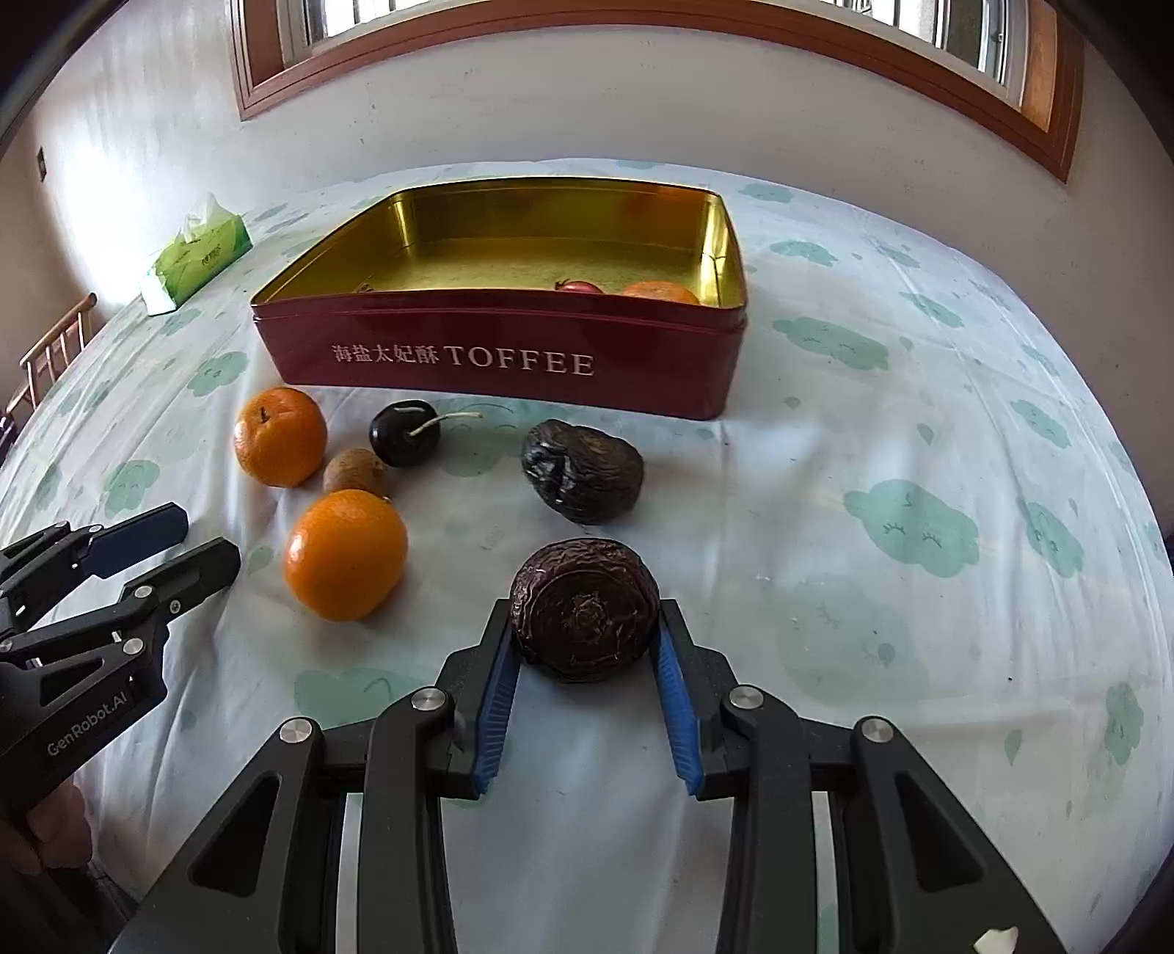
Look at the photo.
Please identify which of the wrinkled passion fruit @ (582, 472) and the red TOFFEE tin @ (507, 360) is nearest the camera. The wrinkled passion fruit.
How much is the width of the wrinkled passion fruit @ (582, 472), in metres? Approximately 0.037 metres.
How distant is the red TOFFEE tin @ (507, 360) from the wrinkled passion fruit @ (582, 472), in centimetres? Approximately 7.1 centimetres.
